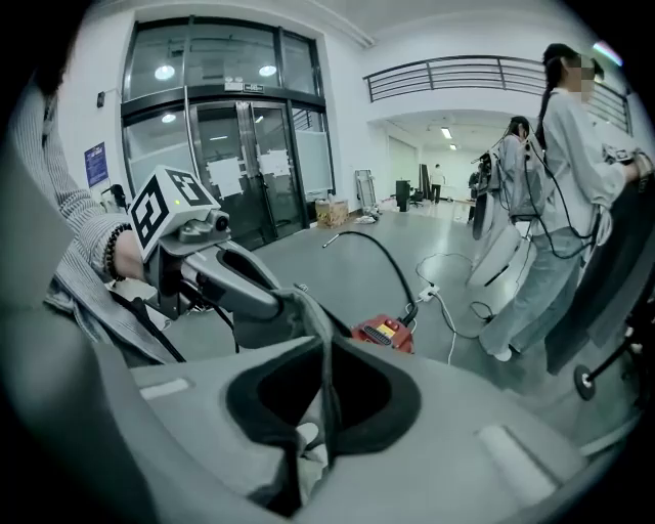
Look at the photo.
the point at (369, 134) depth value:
3.2 m
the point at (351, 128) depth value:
2.8 m
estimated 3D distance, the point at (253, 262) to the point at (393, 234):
2.6 m
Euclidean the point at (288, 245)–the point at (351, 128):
2.9 m
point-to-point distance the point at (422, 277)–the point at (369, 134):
3.8 m
